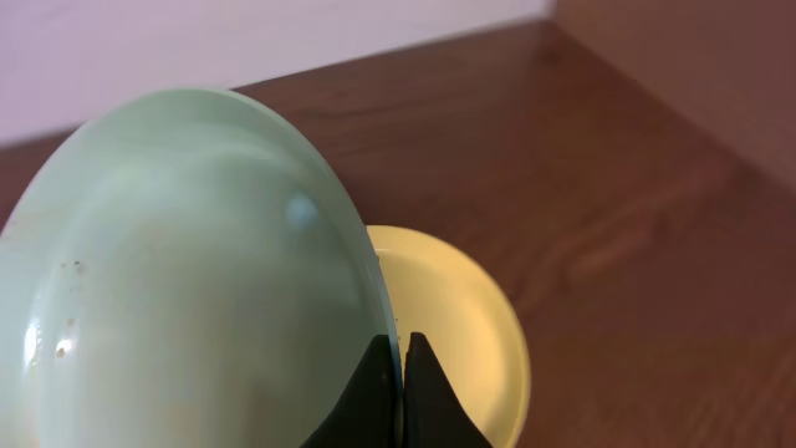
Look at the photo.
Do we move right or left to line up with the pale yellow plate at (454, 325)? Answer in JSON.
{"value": "right"}
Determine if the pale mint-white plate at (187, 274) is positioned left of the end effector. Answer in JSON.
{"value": true}
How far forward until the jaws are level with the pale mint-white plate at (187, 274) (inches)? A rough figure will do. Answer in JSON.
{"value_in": 1}
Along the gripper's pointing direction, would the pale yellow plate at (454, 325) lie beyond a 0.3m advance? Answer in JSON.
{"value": false}
